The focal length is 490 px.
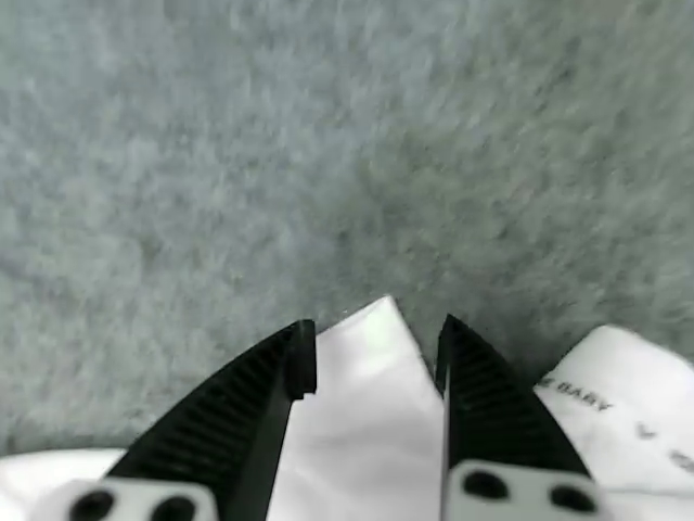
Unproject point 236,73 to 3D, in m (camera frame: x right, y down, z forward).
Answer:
(-0.024, -0.044, 0.119)

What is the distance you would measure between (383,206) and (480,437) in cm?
6.6

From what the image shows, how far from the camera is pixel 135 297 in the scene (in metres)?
0.132

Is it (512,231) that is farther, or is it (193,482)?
(512,231)

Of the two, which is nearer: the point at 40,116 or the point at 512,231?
the point at 40,116

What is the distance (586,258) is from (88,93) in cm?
14.0

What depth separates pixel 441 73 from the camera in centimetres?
12.5

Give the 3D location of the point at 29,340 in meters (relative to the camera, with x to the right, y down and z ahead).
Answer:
(-0.081, 0.023, 0.132)

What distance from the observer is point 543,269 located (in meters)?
0.144

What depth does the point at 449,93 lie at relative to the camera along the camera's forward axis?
127mm

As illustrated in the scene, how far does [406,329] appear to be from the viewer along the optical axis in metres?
0.144

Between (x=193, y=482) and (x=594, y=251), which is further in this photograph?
(x=594, y=251)

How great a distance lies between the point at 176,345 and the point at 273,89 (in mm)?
73

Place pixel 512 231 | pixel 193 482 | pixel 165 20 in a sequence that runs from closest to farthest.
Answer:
pixel 193 482 < pixel 165 20 < pixel 512 231

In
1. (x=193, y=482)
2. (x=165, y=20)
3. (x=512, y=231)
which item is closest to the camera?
(x=193, y=482)

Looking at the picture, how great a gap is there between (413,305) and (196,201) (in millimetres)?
67

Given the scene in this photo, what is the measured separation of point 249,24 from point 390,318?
0.279 feet

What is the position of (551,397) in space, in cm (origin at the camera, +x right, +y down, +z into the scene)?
(6.1, 4.0, 14.1)

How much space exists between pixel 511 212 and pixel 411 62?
4.9cm

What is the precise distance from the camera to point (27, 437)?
13.9 cm

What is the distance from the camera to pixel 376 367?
146 millimetres

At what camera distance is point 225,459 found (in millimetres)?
85

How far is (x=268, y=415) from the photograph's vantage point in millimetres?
99
